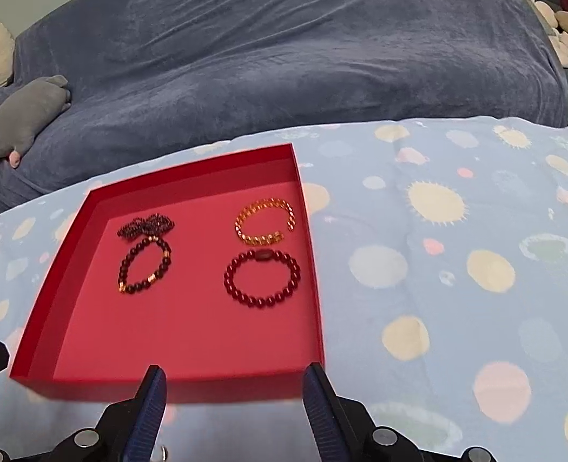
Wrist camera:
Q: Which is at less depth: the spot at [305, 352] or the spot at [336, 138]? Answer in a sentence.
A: The spot at [305, 352] is nearer.
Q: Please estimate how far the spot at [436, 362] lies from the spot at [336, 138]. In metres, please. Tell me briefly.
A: Close to 0.312 meters.
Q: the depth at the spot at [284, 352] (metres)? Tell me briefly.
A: Depth: 0.223 meters.
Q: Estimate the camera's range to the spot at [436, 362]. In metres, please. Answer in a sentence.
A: Its depth is about 0.201 meters.
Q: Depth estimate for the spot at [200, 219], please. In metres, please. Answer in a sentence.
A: Its depth is about 0.347 meters.
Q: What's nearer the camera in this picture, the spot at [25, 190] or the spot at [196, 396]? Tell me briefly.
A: The spot at [196, 396], by the look of it.
